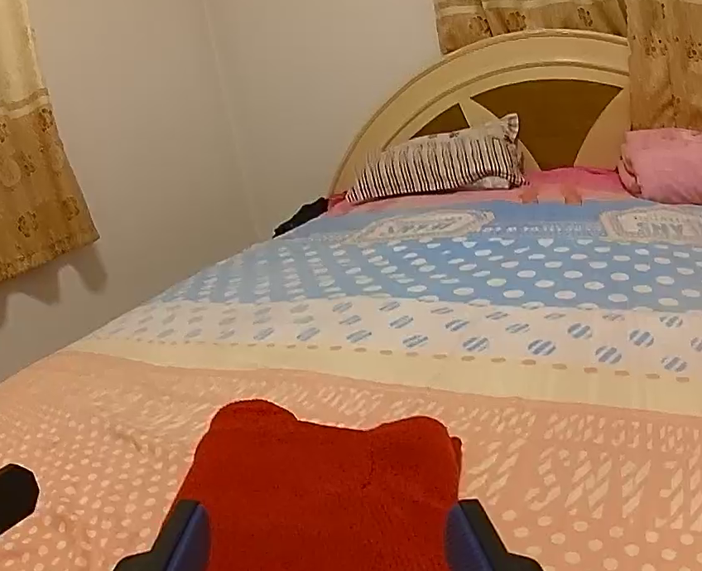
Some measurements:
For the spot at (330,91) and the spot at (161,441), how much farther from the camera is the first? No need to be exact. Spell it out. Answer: One hundred sixty-five centimetres
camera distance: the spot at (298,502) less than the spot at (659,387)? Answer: Yes
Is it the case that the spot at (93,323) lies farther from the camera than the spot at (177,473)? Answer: Yes
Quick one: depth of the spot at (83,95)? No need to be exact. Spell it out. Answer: One hundred sixty-seven centimetres
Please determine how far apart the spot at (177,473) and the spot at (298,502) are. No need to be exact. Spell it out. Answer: Eighteen centimetres
